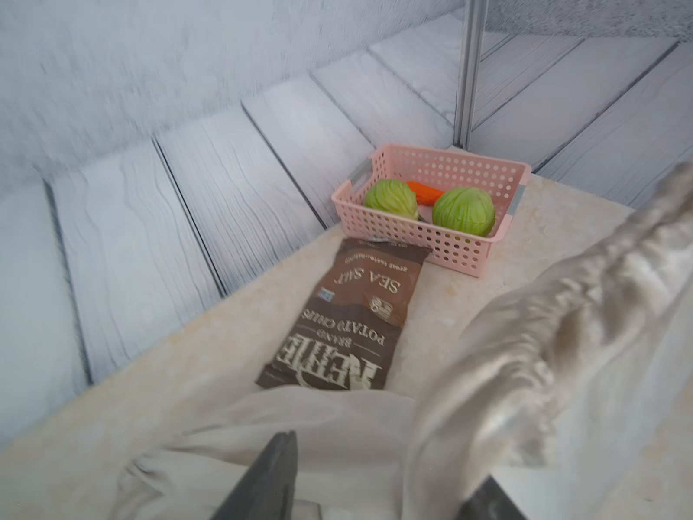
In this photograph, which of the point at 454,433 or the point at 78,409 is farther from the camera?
the point at 78,409

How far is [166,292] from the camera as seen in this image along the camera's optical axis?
439 mm

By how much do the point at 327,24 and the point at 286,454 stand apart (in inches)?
31.28

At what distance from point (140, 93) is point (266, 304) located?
0.410m

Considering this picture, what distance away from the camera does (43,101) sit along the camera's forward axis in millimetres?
450

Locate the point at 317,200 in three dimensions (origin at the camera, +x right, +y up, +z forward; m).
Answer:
(-0.049, 0.096, 0.521)

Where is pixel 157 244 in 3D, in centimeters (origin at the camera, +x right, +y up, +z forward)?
(-30.0, 2.1, 47.7)

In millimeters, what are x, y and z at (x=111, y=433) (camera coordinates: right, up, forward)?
(-271, -188, 335)

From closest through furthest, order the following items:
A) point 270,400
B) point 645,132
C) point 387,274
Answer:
point 270,400 → point 387,274 → point 645,132

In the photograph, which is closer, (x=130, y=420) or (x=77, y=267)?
(x=130, y=420)

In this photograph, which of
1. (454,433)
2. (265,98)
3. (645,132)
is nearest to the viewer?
(454,433)

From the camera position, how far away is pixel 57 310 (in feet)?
1.402

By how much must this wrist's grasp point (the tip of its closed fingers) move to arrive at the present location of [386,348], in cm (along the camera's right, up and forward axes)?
(4.3, -4.0, 23.5)

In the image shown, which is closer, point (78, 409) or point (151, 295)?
point (78, 409)

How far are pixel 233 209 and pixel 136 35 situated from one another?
270mm

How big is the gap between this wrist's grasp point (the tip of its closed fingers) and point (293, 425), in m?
0.194

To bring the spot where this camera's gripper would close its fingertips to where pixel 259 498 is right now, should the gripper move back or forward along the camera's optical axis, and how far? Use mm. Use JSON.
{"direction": "back", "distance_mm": 30}

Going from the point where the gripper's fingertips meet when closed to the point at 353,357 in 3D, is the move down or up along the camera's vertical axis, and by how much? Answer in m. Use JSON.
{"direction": "down", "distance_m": 0.048}

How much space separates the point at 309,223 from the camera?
0.498 m

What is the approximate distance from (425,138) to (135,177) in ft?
1.784

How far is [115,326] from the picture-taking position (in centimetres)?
41.4

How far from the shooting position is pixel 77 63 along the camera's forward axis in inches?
17.66

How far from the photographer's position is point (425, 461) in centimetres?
7.7

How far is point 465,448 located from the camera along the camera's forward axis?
7.2cm

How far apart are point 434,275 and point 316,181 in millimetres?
268

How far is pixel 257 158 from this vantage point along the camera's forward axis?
1.827 ft

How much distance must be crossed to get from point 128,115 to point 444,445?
2.156 feet
